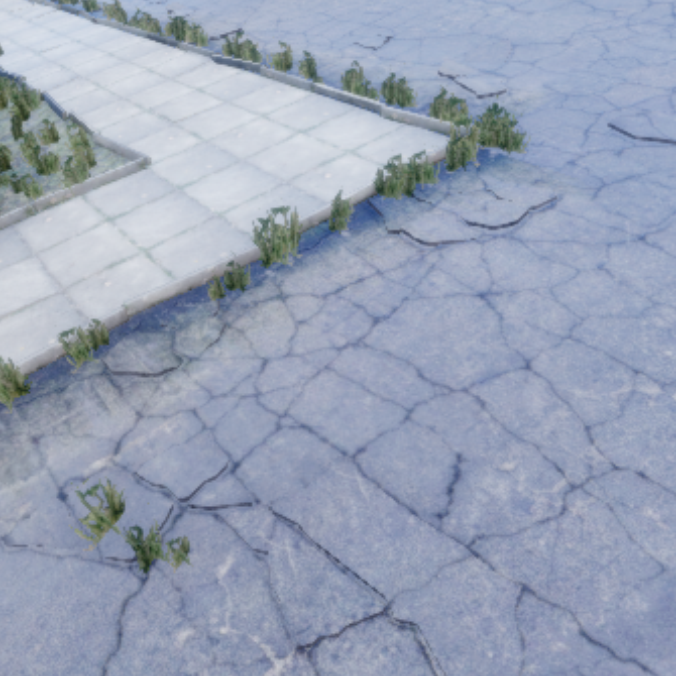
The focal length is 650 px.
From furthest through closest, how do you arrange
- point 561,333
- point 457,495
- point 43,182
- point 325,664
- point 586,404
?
point 43,182
point 561,333
point 586,404
point 457,495
point 325,664

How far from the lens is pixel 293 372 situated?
5369mm

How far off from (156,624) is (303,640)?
2.94 feet

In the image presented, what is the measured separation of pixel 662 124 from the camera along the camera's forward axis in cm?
786

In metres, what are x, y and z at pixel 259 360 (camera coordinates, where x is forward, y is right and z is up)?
(5.51, -0.70, -0.18)

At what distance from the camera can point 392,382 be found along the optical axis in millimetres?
5215

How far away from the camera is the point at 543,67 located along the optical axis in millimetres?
9628

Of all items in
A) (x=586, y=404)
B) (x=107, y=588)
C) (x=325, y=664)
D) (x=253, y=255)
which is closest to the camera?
(x=325, y=664)

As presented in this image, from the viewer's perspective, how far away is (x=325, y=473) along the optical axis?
4553 mm

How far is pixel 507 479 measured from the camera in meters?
4.50

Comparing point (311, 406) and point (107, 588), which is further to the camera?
point (311, 406)

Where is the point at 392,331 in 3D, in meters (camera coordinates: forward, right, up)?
(5.66, 0.42, 0.06)

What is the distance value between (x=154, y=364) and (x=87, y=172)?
4261 millimetres

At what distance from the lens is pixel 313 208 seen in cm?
732

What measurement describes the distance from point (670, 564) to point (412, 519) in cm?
138

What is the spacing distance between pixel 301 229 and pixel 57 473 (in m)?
3.58

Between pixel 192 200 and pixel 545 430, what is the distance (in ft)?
16.2

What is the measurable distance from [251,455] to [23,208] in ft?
17.2

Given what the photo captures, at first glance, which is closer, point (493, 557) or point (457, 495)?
point (493, 557)

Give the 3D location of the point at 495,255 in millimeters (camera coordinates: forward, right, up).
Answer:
(6359, 1404, 789)

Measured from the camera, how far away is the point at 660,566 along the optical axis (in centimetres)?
404

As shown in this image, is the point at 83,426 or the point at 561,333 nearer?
the point at 83,426

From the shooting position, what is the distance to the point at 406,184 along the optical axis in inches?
284
